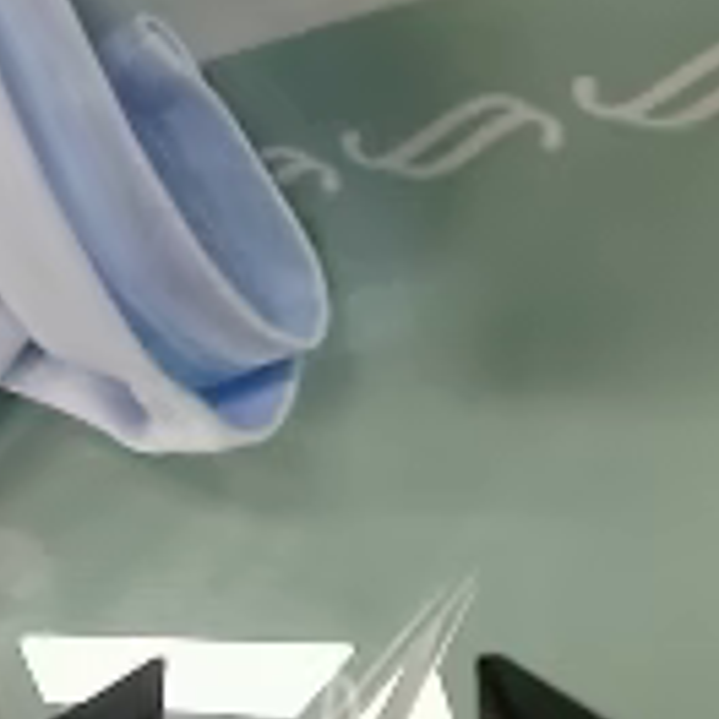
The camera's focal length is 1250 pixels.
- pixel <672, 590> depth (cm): 19.8
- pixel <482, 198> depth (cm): 18.7
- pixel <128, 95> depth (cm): 21.0
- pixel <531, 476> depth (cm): 20.2
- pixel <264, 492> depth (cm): 23.0
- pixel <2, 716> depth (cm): 29.9
